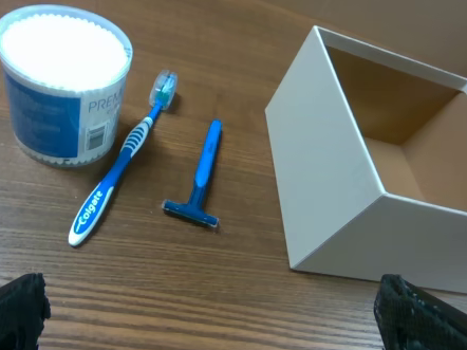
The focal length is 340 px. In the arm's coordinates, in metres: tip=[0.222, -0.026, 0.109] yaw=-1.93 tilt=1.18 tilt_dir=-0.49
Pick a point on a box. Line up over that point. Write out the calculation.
Box: at (413, 180)
Spot straight below the gripper: below the picture
Error right in the picture: about 0.277 m
Error up in the picture: about 0.204 m
Picture right, in the arm's axes = (cos(yaw), sin(yaw)) = (cos(-1.93), sin(-1.93)) = (-0.352, -0.936)
Picture up, in the arm's axes = (-sin(yaw), cos(yaw)) = (0.936, -0.352)
Move = error right * picture right + error up * picture up = 0.277 * (-0.352, -0.936) + 0.204 * (0.936, -0.352) = (0.093, -0.331) m
Target = tip + move = (0.222, -0.026) + (0.093, -0.331) = (0.315, -0.357) m
Distance to move = sqrt(0.093^2 + (-0.331)^2) = 0.344 m
Lined up before the move (within 0.02 m)? 0.344 >= 0.02, so no
